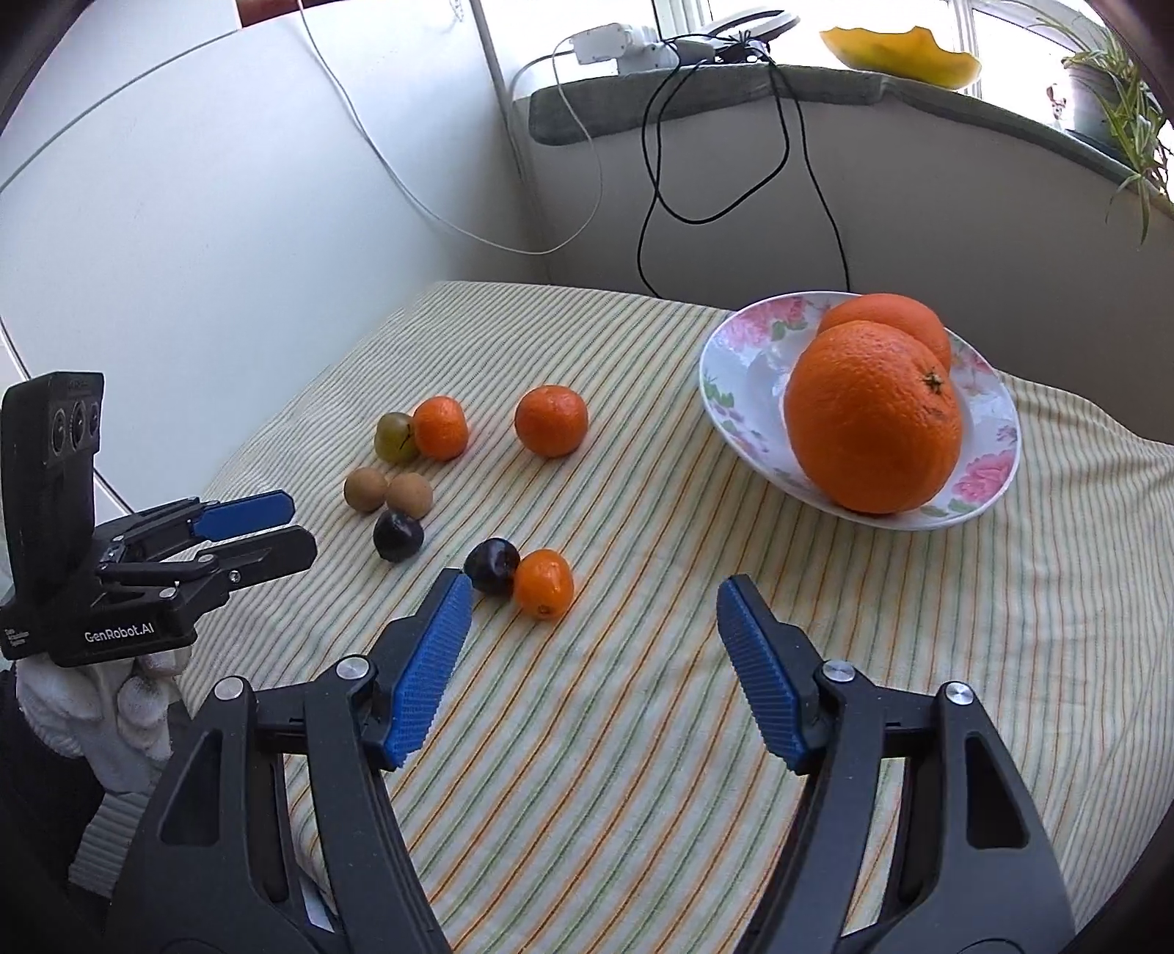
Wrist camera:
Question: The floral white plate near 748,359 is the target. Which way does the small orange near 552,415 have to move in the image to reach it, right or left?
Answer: Right.

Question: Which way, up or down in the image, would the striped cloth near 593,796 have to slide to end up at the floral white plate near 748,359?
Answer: Up.

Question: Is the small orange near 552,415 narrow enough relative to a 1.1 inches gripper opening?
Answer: No.

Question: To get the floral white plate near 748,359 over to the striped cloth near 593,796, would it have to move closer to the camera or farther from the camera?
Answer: Closer.

